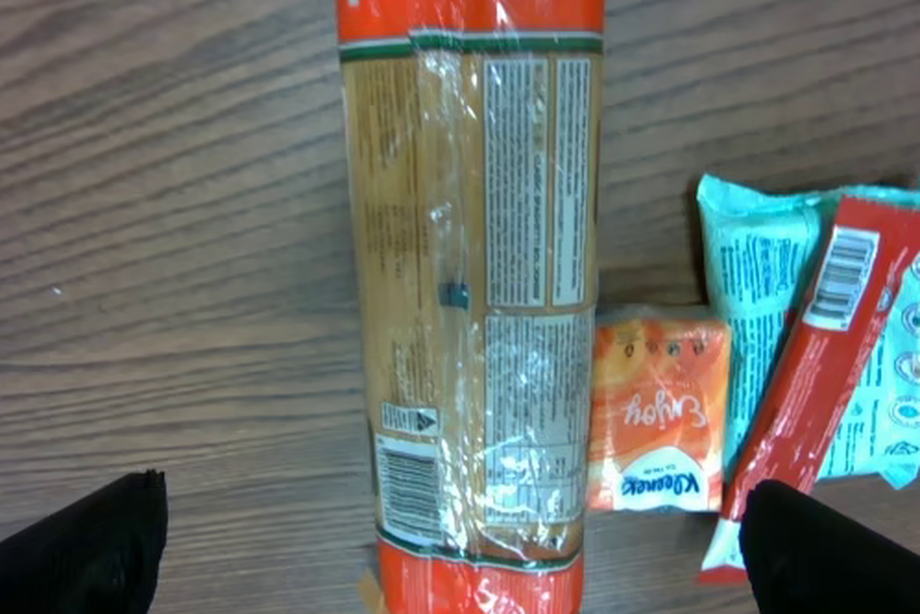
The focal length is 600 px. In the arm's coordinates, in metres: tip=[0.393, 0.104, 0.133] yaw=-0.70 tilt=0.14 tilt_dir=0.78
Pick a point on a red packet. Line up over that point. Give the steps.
Red packet: pixel (880, 235)
Going straight down, the gripper lands at: (456, 302)
Offset right in the image: about 0.133 m
Offset up in the image: about 0.023 m
Image right, in the arm's axes = (cos(yaw), sin(yaw)) = (cos(-0.70), sin(-0.70)) = (0.765, -0.644)
Image up, in the arm's axes = (-sin(yaw), cos(yaw)) = (0.644, 0.765)
Move = offset right * image right + offset up * image up = 0.133 * (0.765, -0.644) + 0.023 * (0.644, 0.765) = (0.117, -0.068) m
New position = tip + move = (0.393, 0.104) + (0.117, -0.068) = (0.510, 0.036) m
Length of the move = sqrt(0.117^2 + (-0.068)^2) = 0.135 m
Lined up before the move (within 0.02 m)? 0.135 >= 0.02, so no
